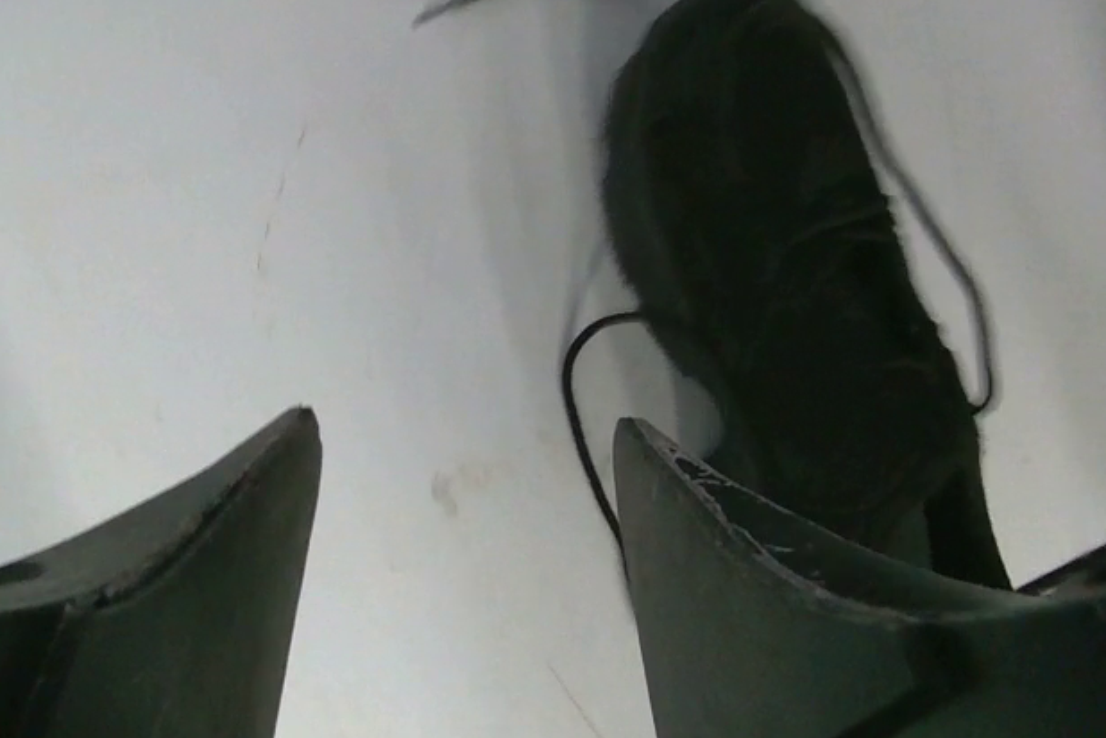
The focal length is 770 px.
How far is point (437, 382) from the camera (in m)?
0.297
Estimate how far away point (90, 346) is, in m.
0.256
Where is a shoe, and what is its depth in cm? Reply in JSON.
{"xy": [774, 258], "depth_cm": 25.4}
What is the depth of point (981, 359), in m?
0.391
